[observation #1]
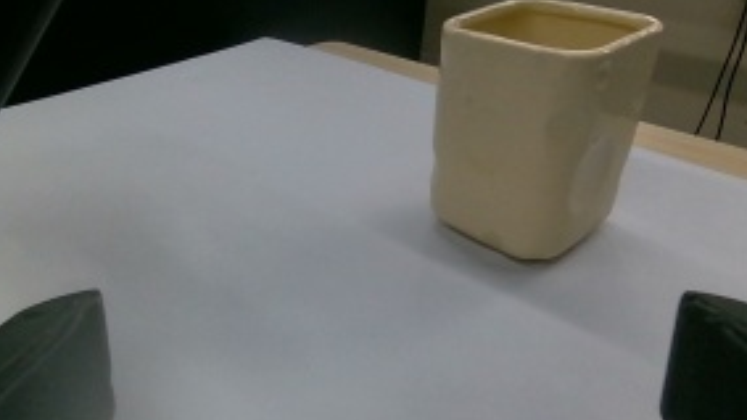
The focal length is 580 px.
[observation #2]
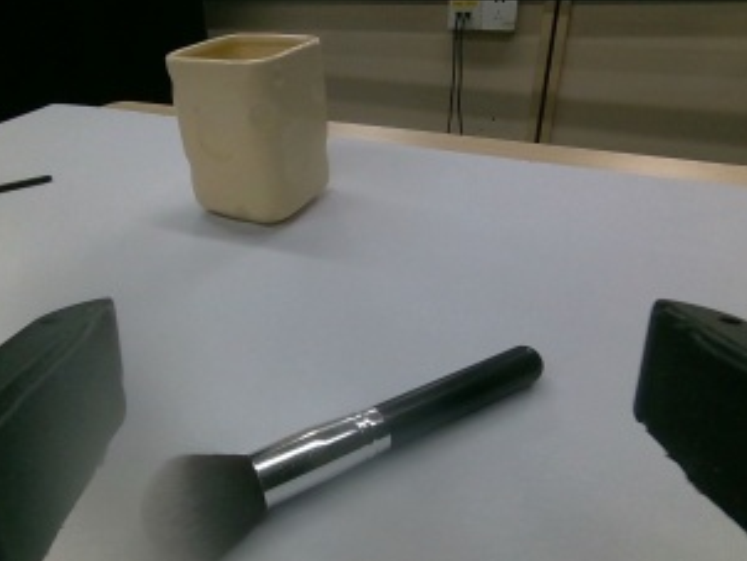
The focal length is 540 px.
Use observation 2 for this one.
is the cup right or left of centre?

left

